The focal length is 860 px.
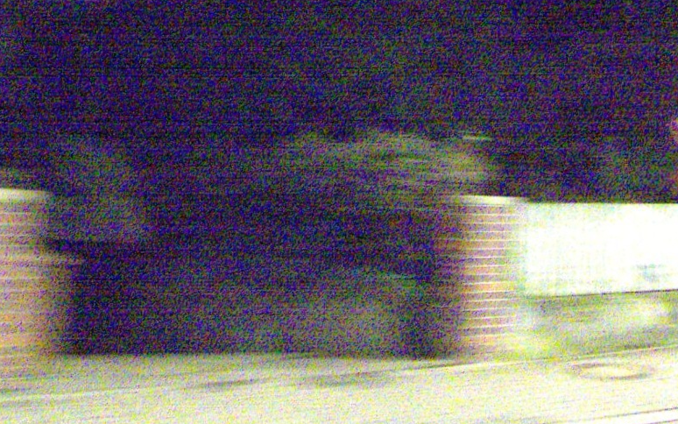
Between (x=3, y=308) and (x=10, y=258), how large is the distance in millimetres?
367

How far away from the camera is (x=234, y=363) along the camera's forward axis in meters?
8.52

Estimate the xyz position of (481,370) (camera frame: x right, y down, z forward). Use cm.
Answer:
(134, 144, 830)

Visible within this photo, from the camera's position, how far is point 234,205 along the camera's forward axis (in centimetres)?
1384

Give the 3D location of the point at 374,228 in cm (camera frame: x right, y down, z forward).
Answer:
(41, 19, 1046)

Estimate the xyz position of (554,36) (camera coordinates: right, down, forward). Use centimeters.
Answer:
(1035, -817, 4260)

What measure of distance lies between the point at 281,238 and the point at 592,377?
5.37 meters

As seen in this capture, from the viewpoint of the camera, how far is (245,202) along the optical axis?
44.8 feet

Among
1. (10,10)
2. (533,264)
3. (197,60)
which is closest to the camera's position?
(533,264)

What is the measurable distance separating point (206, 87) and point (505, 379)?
34.3 feet

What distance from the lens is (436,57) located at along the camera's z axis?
15280 millimetres

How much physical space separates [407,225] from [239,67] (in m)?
6.95

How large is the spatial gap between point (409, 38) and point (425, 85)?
0.92 metres

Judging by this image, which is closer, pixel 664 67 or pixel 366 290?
pixel 366 290

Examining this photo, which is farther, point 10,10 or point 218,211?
point 10,10

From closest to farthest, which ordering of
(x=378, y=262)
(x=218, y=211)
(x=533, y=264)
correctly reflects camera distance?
(x=533, y=264), (x=378, y=262), (x=218, y=211)

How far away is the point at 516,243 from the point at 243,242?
5963 mm

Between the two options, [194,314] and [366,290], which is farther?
[194,314]

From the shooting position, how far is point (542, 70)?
4237 cm

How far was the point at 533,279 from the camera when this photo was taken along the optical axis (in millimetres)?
9201

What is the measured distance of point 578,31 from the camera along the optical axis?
38.3 m

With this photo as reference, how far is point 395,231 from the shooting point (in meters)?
10.3

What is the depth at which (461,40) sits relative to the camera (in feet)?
50.5
